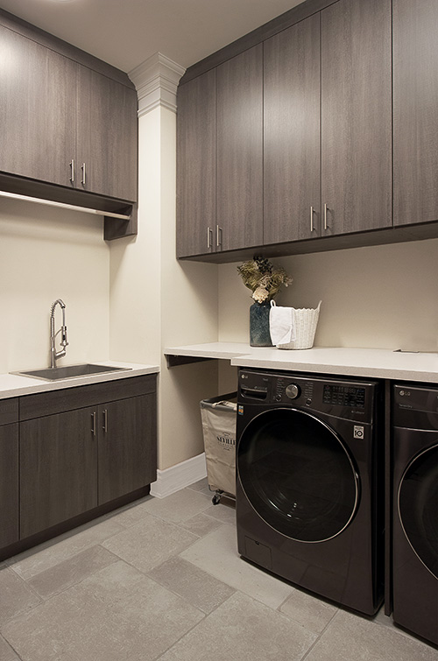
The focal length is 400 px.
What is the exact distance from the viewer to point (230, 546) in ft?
6.66

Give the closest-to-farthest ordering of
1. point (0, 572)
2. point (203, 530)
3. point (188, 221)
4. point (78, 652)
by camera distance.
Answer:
point (78, 652) → point (0, 572) → point (203, 530) → point (188, 221)

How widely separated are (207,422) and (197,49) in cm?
227

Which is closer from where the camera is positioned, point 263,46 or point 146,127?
point 263,46

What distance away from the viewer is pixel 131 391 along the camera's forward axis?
8.03 feet

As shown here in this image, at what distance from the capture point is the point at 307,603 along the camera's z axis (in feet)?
5.37

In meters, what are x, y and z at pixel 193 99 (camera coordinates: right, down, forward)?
(-0.17, -1.48, 2.58)

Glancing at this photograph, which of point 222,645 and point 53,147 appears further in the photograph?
point 53,147

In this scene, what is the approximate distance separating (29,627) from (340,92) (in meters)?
2.63

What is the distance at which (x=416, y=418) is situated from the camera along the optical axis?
56.0 inches

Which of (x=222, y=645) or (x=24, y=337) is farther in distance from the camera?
(x=24, y=337)

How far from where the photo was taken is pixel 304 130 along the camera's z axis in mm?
2059

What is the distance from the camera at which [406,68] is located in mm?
1730

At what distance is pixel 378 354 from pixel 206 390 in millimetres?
1361

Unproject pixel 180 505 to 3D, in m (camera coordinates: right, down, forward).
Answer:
(-0.24, 1.08, 2.47)

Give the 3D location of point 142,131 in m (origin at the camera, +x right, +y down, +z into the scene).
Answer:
(-0.51, -1.33, 2.68)

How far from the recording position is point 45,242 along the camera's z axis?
258 centimetres

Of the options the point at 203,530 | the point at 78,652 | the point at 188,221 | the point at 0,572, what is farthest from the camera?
the point at 188,221

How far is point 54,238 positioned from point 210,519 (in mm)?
2001

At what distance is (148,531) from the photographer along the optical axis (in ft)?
7.14

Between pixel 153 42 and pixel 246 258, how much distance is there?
4.56 ft

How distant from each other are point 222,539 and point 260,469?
552 millimetres

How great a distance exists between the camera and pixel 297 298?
8.61ft
